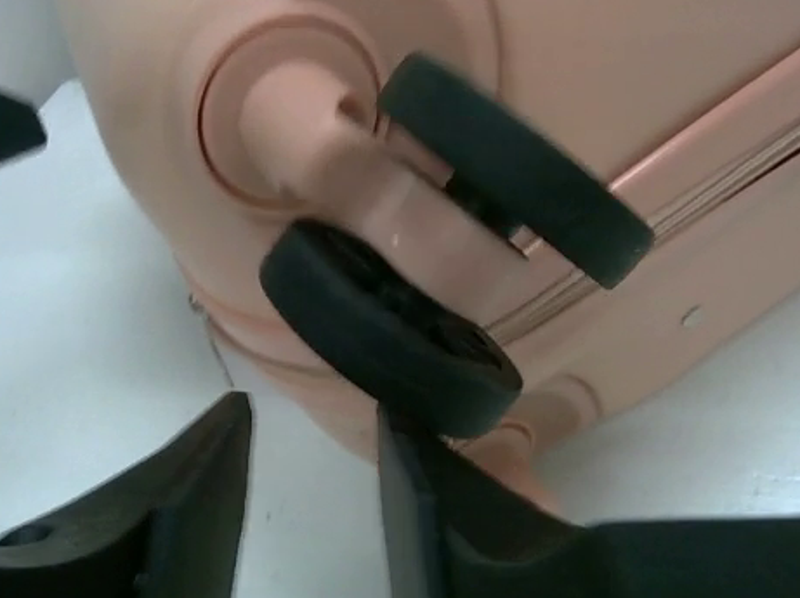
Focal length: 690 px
measured depth of the black wheel seen at column 413, row 354 ... 11 centimetres
measured depth of the luggage seen at column 422, row 222 ... 12 centimetres
gripper lateral delta to the luggage seen at column 422, row 222 ... right by 2 centimetres
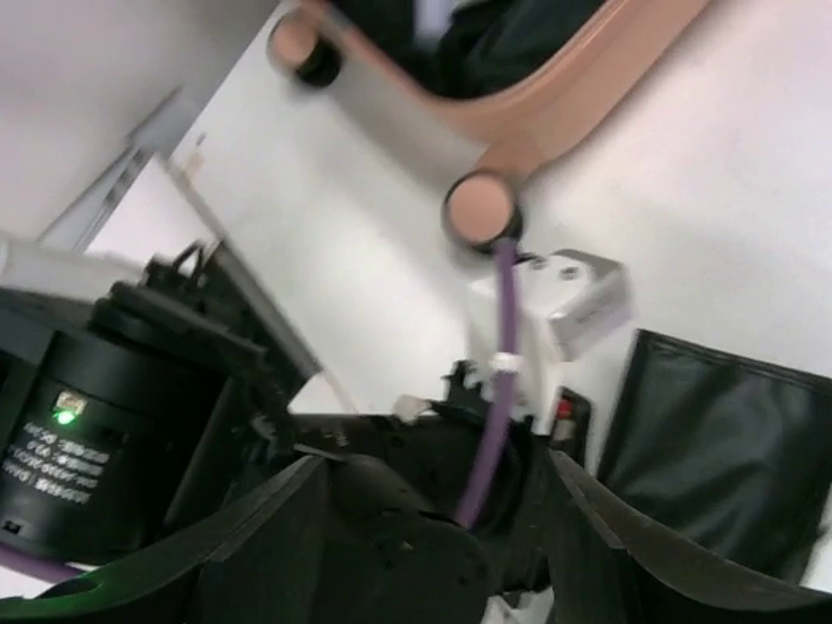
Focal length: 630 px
measured depth of the wheel seen at column 481, row 213 ... 44 centimetres
measured depth of the floppy black pouch seen at column 723, row 448 ... 33 centimetres
gripper lateral delta to the floppy black pouch seen at column 723, row 448 ... right by 15 centimetres
